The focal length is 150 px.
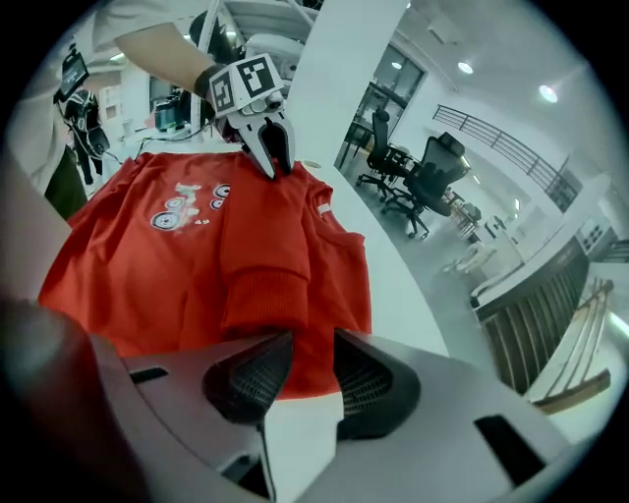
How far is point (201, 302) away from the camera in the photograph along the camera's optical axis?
0.302 ft

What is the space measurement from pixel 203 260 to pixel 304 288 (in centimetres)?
9.2

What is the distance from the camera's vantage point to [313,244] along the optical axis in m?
0.185

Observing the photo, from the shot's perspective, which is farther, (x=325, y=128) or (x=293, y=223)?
(x=325, y=128)

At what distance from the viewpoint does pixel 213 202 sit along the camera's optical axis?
18.2cm

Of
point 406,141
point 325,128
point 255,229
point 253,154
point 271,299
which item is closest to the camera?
point 271,299

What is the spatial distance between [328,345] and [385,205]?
202.1 cm

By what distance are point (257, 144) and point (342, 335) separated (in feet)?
0.901

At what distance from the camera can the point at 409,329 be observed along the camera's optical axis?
0.163 m

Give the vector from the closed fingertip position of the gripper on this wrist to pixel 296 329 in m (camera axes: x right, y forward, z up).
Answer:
(-0.007, 0.001, -0.003)

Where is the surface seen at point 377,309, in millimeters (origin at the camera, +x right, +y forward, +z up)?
(78, 168, -65)

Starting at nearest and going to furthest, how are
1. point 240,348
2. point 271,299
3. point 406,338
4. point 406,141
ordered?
point 240,348 → point 271,299 → point 406,338 → point 406,141

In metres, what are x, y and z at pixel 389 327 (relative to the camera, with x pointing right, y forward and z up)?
(0.090, 0.157, -0.085)

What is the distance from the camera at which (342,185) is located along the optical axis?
1.220ft

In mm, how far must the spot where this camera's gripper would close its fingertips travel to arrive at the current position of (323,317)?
21

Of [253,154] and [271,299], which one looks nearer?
[271,299]

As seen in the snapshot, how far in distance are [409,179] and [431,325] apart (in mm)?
1750

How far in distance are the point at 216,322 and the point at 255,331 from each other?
0.092ft

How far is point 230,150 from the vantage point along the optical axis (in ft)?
1.065

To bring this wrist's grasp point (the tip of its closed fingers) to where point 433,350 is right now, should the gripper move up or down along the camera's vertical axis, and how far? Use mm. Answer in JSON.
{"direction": "down", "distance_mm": 77}

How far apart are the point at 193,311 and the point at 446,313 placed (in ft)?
5.137

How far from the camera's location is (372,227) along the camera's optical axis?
0.925ft

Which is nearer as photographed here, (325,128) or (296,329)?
(296,329)

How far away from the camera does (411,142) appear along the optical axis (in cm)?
373.7

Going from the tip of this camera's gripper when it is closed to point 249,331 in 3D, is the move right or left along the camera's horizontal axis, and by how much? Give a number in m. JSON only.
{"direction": "left", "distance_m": 0.039}

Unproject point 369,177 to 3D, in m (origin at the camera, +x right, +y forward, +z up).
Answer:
(0.797, 1.939, 1.163)

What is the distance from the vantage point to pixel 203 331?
0.081 meters
